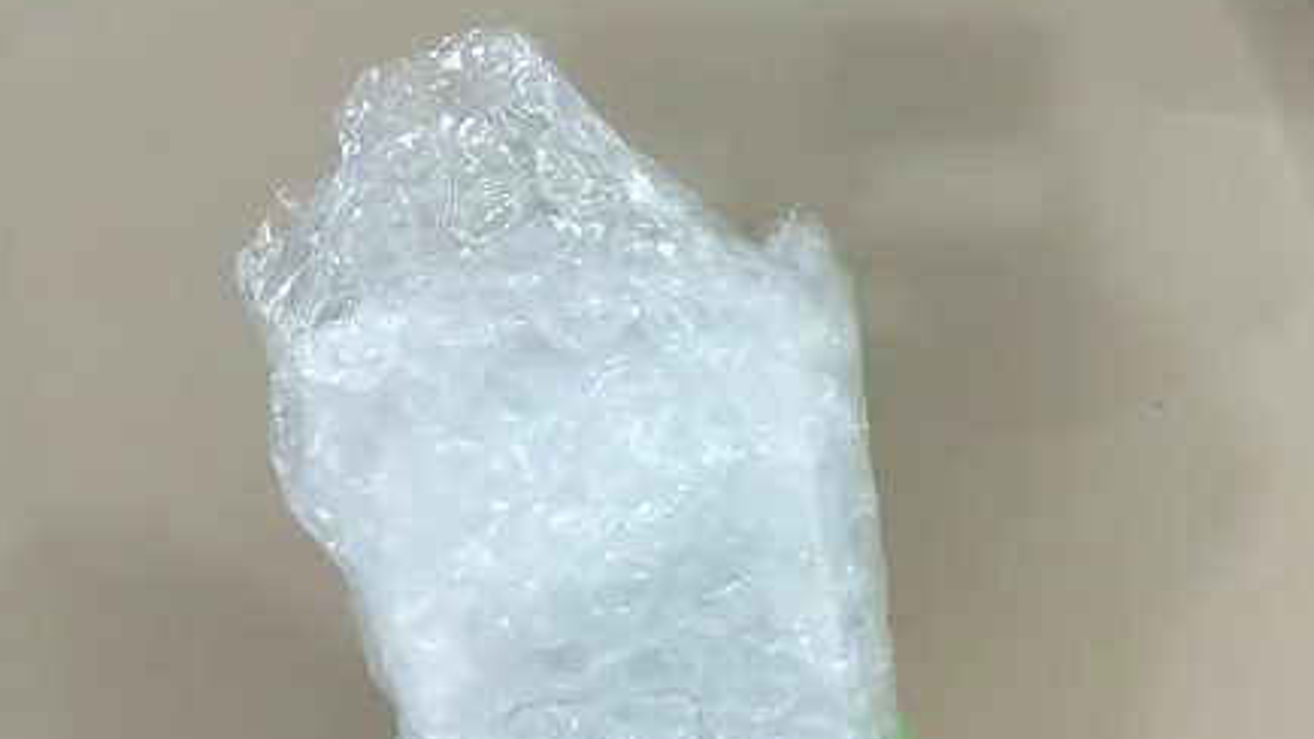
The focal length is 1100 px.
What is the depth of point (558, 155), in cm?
9.7
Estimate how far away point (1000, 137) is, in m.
0.173
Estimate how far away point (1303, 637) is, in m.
0.192
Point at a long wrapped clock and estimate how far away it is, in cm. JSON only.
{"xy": [594, 628], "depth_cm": 10.5}
